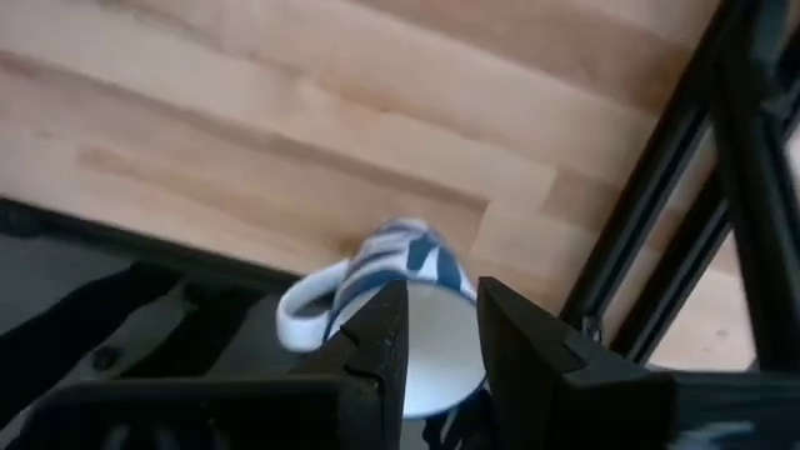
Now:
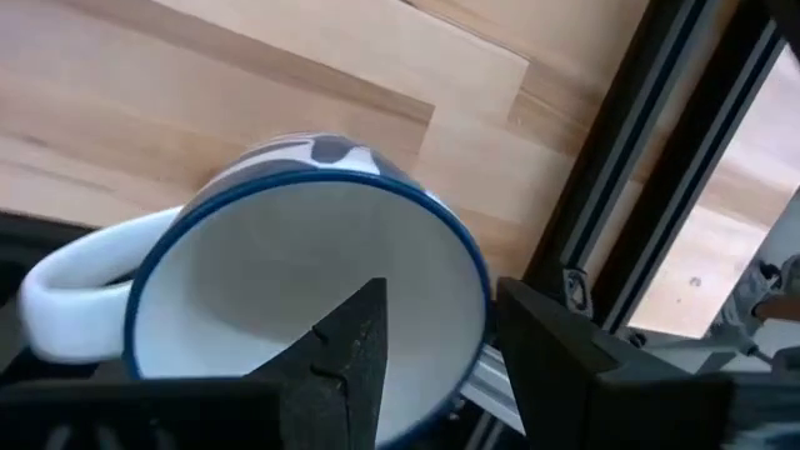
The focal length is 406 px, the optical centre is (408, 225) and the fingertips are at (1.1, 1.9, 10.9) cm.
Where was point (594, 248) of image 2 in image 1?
[614, 298]
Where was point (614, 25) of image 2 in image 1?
[629, 140]
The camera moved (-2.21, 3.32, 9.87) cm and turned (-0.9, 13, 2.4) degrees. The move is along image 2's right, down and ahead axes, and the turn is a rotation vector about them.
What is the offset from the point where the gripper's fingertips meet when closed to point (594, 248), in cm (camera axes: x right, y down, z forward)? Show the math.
Same point in image 1: (614, 298)
Lens distortion: small
With the camera's turn undone = (614, 298) rotated by (0.9, -13, -2.4) degrees = (511, 280)
Disparity in x = 511 - 594 = -83 px
Pixels from centre = 511 - 408 = 103 px
Depth = (focal length * move right - pixels from centre * move ahead) / disparity = (406 * (-2.21) - 103 * 9.87) / (-83) = (-897.26 - 1016.61) / (-83) = -1913.87 / (-83) = 23.1 cm
Right of the camera = (x - centre x) * depth / focal length = (594 - 408) * 23.1 / 406 = 10.6 cm
Down from the camera = (y - centre y) * depth / focal length = (248 - 225) * 23.1 / 406 = 1.3 cm
Offset = (right, down, depth) - fingertips = (10.6, 1.3, 23.1) - (1.1, 1.9, 10.9) = (9.5, -0.6, 12.2) cm
Between the fingers? no
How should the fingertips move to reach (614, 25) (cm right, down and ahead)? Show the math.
Same point in image 1: (629, 140)
Lens distortion: small
With the camera's turn undone = (629, 140) rotated by (0.9, -13, -2.4) degrees = (518, 134)
Disparity in y = 134 - 25 = 109 px
Pixels from centre = 134 - 225 = -91 px
Depth = (focal length * move down - pixels from centre * move ahead) / disparity = (406 * 3.32 - (-91) * 9.87) / 109 = (1347.92 - (-898.17)) / 109 = 2246.09 / 109 = 20.6 cm
Right of the camera = (x - centre x) * depth / focal length = (614 - 408) * 20.6 / 406 = 10.5 cm
Down from the camera = (y - centre y) * depth / focal length = (25 - 225) * 20.6 / 406 = -10.1 cm
Offset = (right, down, depth) - fingertips = (10.5, -10.1, 20.6) - (1.1, 1.9, 10.9) = (9.4, -12.0, 9.7) cm
Between the fingers? no
